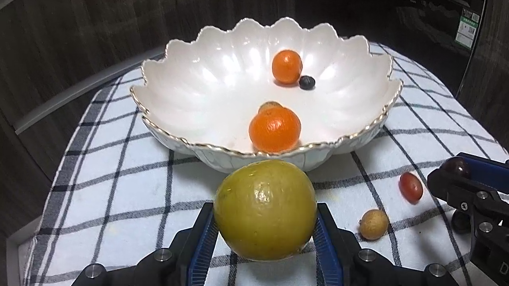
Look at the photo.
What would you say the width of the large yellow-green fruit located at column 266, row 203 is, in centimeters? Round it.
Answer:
approx. 4cm
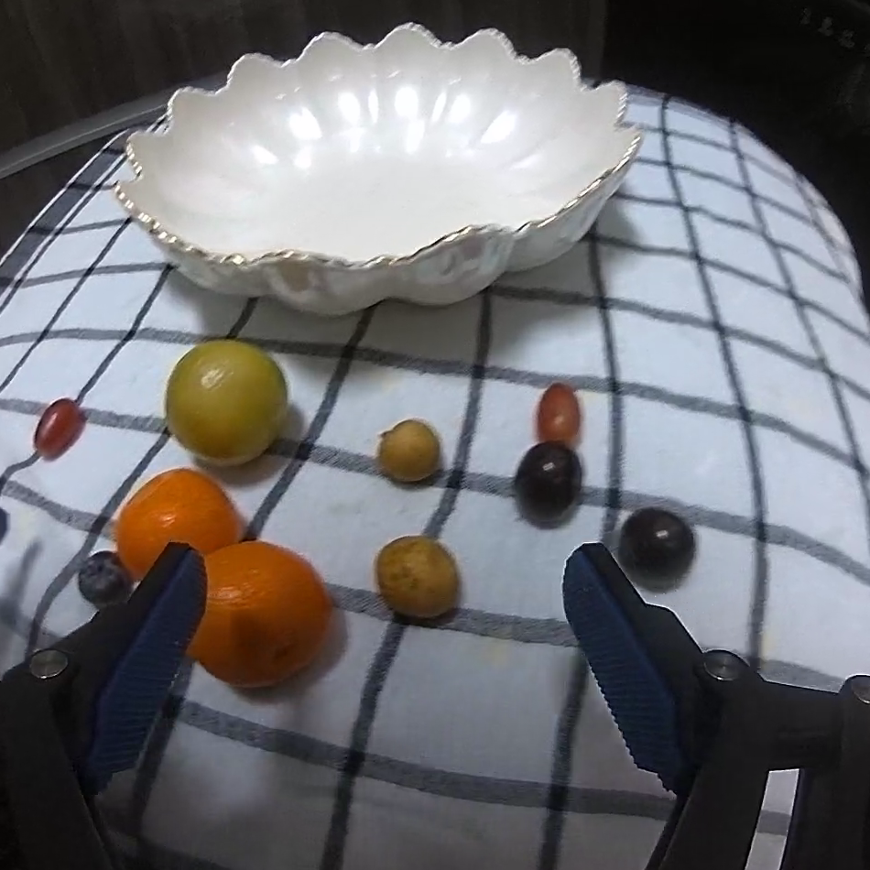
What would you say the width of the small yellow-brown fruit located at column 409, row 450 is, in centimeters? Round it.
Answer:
approx. 2cm
